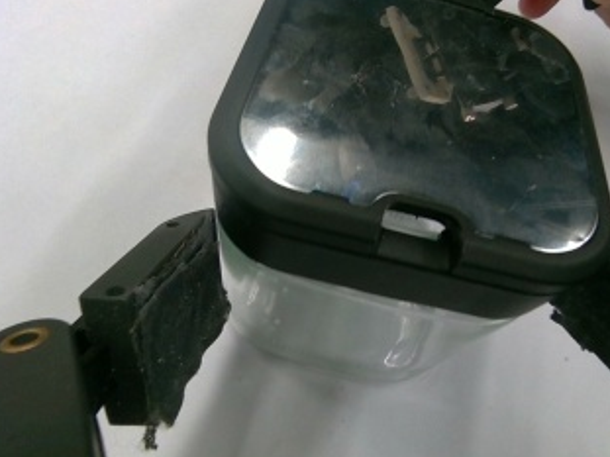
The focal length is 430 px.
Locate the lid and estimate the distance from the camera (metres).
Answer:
(418, 110), 0.084 metres

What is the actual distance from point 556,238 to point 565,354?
0.343ft

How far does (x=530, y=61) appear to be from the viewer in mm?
96

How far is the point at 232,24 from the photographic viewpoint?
0.222 meters

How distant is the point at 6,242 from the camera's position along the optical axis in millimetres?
150

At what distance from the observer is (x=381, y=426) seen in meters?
0.132

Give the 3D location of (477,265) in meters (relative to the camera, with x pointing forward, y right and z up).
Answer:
(0.070, 0.030, -0.006)

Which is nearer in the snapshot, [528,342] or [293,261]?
[293,261]

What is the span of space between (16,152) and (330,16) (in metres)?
0.141

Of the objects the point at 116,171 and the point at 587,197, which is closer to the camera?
the point at 587,197

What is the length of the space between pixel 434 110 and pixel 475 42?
28 mm

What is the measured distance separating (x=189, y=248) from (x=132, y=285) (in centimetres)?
1.6

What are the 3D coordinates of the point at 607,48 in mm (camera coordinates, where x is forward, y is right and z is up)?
(260, 198, 118)

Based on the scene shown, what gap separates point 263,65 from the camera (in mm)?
83

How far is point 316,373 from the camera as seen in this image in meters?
0.138

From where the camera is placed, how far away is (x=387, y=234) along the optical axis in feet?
0.243

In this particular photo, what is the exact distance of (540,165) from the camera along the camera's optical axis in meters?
0.080

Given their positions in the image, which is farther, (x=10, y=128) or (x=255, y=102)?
(x=10, y=128)
